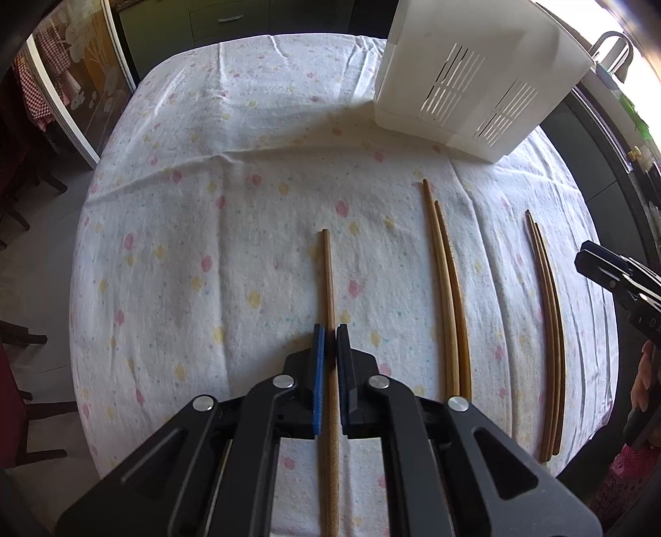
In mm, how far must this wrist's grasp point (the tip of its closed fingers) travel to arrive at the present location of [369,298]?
31

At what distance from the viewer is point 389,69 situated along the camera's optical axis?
0.129 meters

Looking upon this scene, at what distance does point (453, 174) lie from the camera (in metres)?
0.176

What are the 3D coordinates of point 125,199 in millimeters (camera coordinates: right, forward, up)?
(-146, 135, 51)

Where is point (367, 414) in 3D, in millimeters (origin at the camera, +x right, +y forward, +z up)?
(12, 68, -44)

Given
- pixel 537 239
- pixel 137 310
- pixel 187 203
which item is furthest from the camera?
pixel 537 239

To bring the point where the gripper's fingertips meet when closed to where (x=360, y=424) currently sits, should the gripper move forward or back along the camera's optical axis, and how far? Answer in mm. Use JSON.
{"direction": "back", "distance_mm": 66}

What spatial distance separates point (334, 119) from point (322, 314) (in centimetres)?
15.0

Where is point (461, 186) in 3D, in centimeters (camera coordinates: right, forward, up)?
(10.4, 17.3, 6.6)

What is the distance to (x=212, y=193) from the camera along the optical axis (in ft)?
0.473

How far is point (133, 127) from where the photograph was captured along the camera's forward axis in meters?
0.156

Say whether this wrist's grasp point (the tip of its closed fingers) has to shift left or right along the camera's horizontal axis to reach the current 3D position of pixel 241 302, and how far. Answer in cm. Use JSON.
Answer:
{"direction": "left", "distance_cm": 4.6}

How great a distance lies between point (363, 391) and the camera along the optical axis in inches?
3.06

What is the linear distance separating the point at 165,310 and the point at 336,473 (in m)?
0.130

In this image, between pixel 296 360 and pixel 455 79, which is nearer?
pixel 296 360

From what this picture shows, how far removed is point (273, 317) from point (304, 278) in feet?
0.088

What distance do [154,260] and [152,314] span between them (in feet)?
0.107

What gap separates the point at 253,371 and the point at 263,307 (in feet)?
0.113

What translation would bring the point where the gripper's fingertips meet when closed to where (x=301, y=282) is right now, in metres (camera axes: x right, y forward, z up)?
(-0.014, 0.005, 0.028)

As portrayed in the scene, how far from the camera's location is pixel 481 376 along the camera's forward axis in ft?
0.433

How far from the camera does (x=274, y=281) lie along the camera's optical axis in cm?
13.3

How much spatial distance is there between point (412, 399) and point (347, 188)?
0.128 metres

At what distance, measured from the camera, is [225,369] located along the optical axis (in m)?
0.116

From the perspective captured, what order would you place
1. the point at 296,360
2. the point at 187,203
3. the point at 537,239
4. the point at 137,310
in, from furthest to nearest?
the point at 537,239, the point at 187,203, the point at 137,310, the point at 296,360

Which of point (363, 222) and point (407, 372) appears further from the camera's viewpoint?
point (363, 222)

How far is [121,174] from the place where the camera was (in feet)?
0.460
